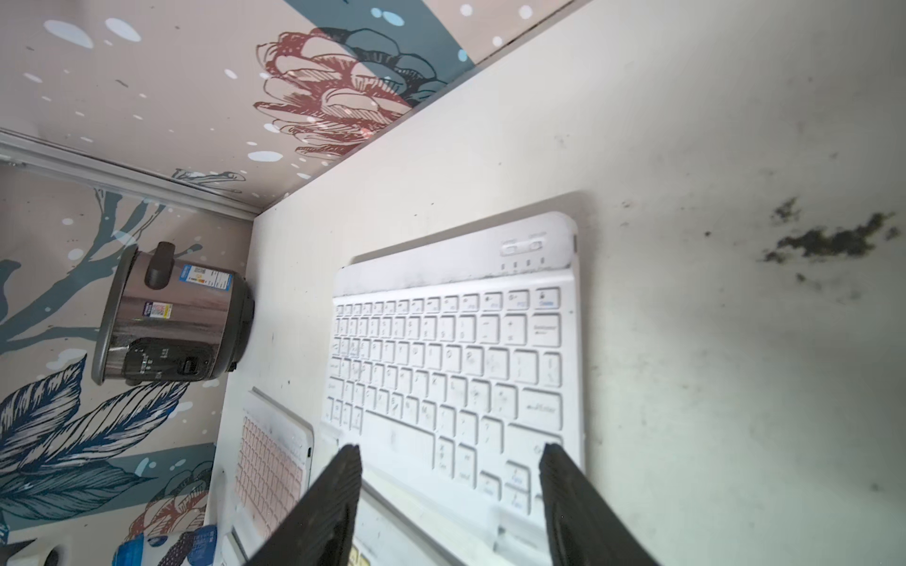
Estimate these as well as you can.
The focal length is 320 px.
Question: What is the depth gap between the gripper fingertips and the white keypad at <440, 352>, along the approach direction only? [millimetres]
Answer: Around 98 mm forward.

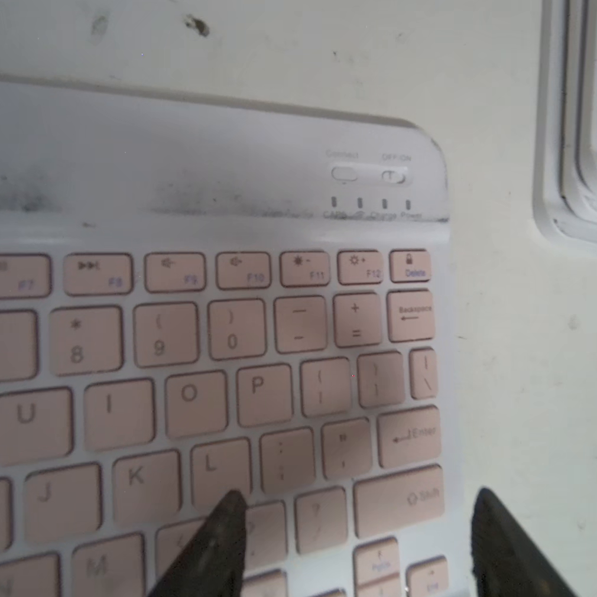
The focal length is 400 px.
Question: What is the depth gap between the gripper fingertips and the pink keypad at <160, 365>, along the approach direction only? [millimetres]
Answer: Around 14 mm forward.

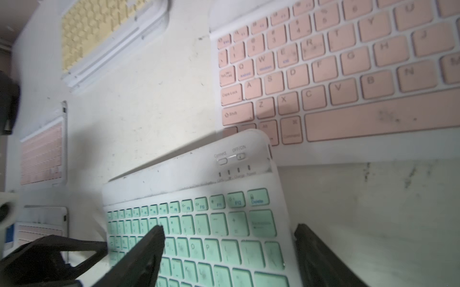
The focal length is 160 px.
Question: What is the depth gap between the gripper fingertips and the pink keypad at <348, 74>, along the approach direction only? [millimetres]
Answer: Around 59 mm forward.

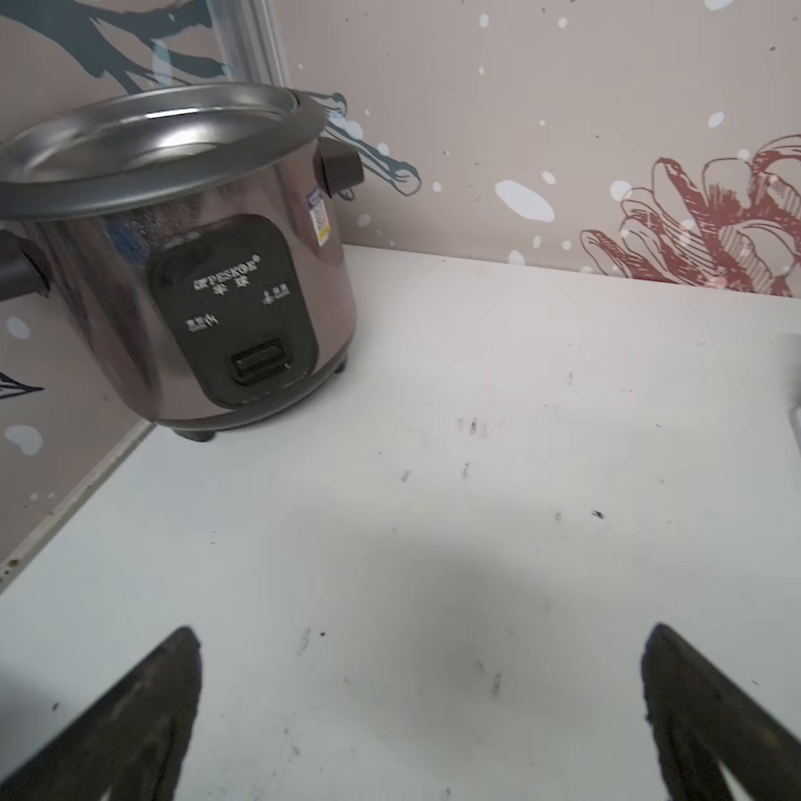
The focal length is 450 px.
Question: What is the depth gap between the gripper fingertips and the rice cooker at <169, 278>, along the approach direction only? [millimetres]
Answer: Around 160 mm forward.

